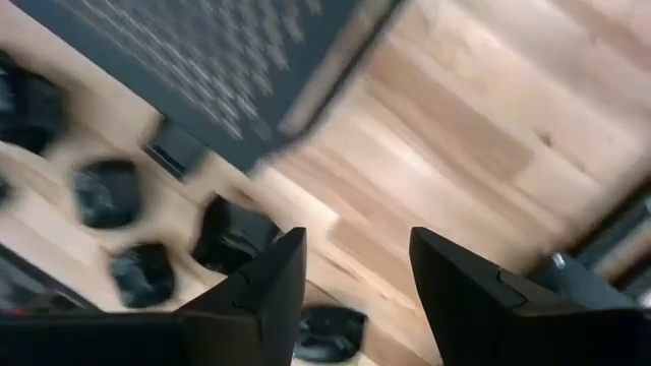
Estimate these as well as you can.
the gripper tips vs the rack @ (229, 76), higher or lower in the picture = lower
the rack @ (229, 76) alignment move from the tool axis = 7 centimeters to the left / 5 centimeters up
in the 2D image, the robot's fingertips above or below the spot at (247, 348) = above
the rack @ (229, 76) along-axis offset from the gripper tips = 9 centimeters
